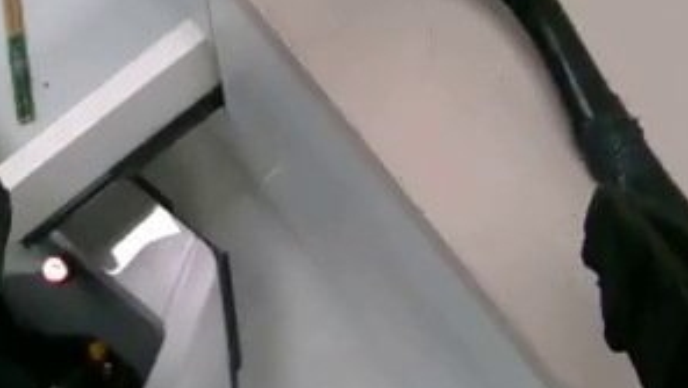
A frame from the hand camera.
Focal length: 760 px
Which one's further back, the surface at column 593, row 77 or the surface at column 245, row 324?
The surface at column 245, row 324.
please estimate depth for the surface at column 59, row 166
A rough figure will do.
50cm.
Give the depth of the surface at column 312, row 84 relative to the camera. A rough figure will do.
20cm.
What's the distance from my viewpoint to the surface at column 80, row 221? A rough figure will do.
73cm.
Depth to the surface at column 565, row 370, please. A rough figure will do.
20cm.
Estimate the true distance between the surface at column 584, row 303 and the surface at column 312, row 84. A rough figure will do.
9cm.
